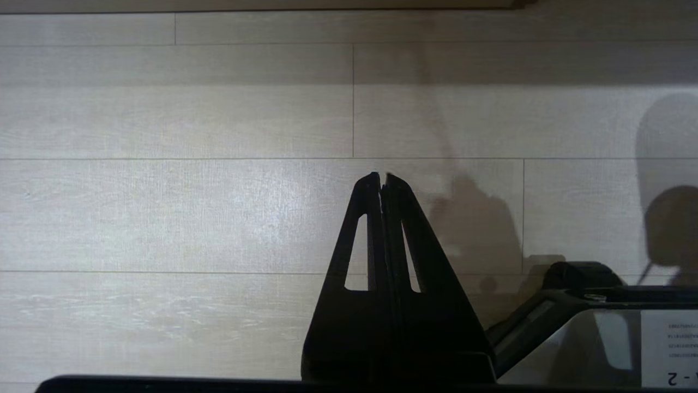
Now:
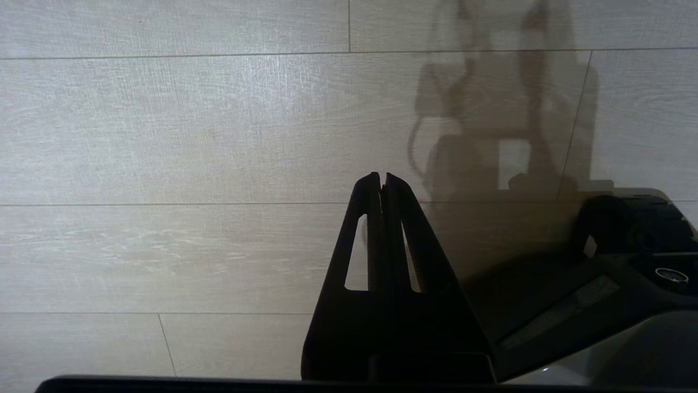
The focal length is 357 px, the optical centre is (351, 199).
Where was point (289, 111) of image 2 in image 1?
[307, 198]
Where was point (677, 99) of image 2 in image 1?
[594, 193]
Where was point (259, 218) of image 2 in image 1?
[274, 286]
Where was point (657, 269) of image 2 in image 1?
[586, 294]
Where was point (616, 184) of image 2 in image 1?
[567, 259]
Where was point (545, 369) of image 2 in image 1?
[510, 373]
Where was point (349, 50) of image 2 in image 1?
[352, 156]
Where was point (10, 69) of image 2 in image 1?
[110, 166]
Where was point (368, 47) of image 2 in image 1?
[366, 155]
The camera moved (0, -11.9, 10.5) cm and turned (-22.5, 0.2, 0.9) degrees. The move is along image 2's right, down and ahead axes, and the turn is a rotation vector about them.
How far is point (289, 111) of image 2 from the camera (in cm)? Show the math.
In image 1: (307, 198)
Lens distortion: small
Without the rotation = (307, 198) rotated by (22.5, -0.2, -0.9) degrees = (301, 51)
Parallax in y = 51 - 111 = -60 px
Pixels from centre = 51 - 199 = -148 px
Depth = (focal length × move down - pixels from centre × move ahead) / parallax = (357 × (-11.9) - (-148) × 10.5) / (-60) = (-4248.3 - (-1554)) / (-60) = -2694.3 / (-60) = 44.9 cm
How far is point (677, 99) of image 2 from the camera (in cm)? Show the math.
In image 1: (594, 193)
Lens distortion: small
Without the rotation = (594, 193) rotated by (22.5, -0.2, -0.9) degrees = (613, 40)
Parallax in x = 613 - 677 = -64 px
Pixels from centre = 613 - 351 = 262 px
Depth = (focal length × move right - pixels from centre × move ahead) / parallax = (357 × 0 - 262 × 10.5) / (-64) = (0 - 2751) / (-64) = -2751 / (-64) = 43.0 cm
